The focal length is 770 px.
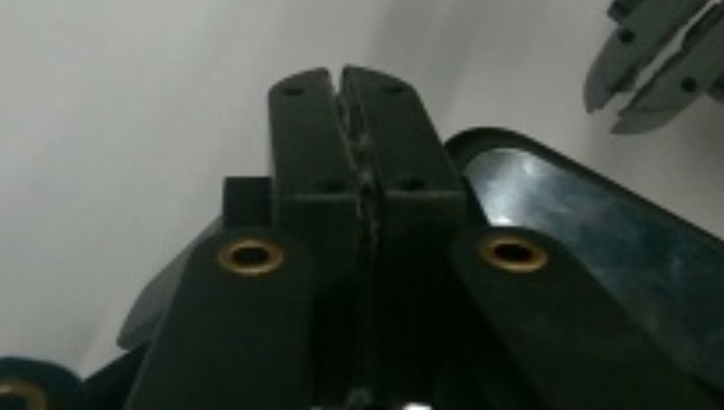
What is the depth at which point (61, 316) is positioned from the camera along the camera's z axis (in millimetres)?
175

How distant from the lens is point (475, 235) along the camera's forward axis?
3.18 inches

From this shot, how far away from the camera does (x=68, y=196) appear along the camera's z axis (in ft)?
0.617

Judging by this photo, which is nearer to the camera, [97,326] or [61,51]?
[97,326]

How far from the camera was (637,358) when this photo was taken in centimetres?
6.5

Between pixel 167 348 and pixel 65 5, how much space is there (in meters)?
0.178

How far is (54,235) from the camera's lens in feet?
0.599

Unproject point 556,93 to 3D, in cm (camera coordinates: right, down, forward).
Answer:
(7.0, -4.1, 28.5)

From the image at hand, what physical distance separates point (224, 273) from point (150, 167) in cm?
13.6

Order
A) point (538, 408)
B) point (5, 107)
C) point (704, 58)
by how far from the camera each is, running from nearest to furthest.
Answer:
point (538, 408)
point (704, 58)
point (5, 107)

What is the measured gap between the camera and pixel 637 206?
142 millimetres

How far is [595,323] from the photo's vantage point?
6.9 cm

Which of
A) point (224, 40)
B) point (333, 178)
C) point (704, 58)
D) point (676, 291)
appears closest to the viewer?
point (333, 178)

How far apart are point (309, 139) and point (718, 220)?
9.24 inches

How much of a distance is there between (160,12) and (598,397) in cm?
19.7

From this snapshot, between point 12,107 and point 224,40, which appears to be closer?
point 12,107

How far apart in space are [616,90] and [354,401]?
0.109m

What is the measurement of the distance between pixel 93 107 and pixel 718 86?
0.151 metres

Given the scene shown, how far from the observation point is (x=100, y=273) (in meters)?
0.183

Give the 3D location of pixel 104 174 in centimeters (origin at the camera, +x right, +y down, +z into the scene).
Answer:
(-6.8, -0.8, 19.5)

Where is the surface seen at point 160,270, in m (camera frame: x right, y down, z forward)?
(-0.051, 0.016, 0.190)

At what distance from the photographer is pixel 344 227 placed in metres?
0.085

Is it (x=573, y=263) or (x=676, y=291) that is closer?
(x=573, y=263)
